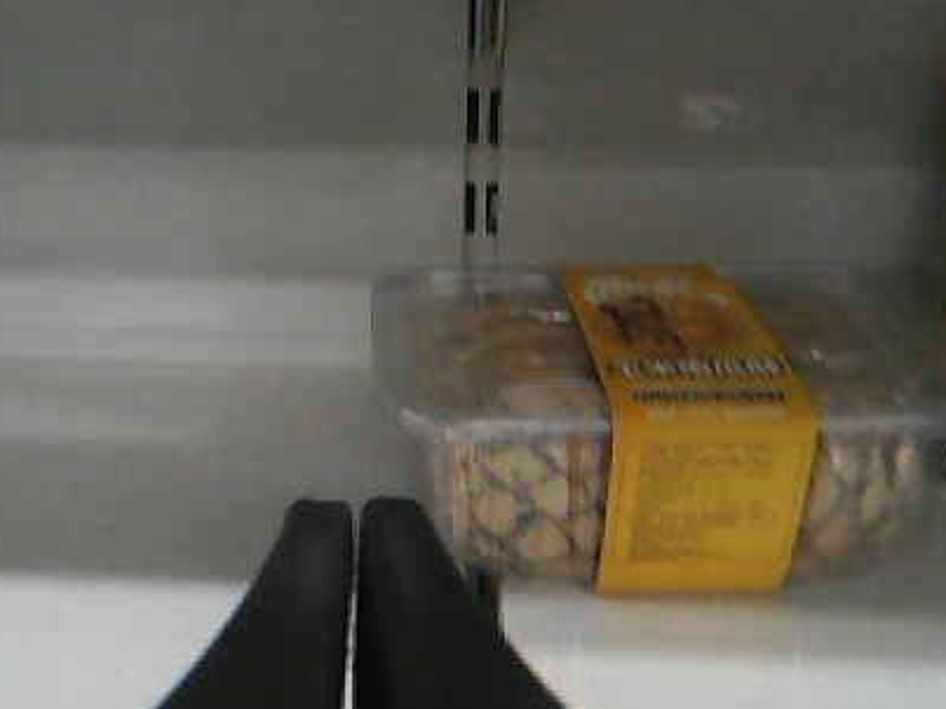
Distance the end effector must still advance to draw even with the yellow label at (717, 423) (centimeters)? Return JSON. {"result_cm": 26.6}
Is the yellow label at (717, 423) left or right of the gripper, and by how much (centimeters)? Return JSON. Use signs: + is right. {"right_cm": 13.2}
